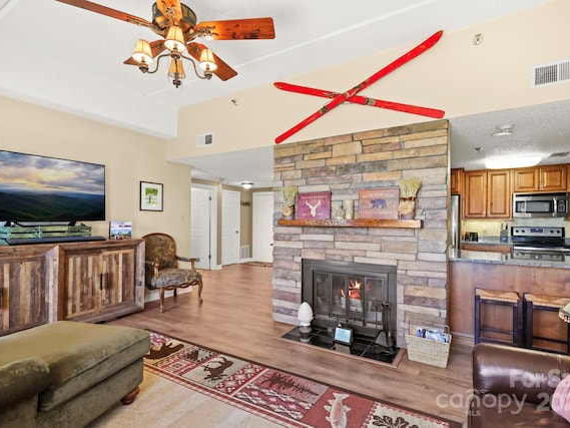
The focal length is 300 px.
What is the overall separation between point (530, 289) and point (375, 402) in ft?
6.47

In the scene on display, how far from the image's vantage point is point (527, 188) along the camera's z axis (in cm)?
498

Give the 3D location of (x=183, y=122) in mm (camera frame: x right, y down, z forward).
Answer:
(-1577, -1428, 4696)

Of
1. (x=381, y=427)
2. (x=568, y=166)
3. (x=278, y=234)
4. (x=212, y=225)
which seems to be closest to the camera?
(x=381, y=427)

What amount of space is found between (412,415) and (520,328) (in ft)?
4.70

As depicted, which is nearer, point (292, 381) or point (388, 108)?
point (292, 381)

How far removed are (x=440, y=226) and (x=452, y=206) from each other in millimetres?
2969

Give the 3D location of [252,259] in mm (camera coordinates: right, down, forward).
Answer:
(-913, 1301, 8606)

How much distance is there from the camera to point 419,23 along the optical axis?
2.56 meters

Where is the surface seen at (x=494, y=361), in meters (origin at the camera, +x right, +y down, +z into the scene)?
(1.02, 0.71, 1.41)

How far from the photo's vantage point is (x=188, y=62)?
345 cm

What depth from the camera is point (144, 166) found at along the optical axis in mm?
4625

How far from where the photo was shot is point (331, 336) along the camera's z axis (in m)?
3.13

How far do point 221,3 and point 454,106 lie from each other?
2176mm

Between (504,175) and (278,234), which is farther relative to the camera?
(504,175)

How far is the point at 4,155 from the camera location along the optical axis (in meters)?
3.20

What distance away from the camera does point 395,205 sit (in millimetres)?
2917

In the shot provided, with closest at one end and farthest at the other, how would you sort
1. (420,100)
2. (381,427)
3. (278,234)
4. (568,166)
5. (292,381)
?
(381,427)
(292,381)
(420,100)
(278,234)
(568,166)

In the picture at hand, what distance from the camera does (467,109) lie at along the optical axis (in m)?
2.59

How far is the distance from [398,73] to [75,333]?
3.41m

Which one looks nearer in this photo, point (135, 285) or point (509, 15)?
point (509, 15)

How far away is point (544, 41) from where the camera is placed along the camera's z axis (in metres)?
2.32

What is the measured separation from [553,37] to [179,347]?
165 inches
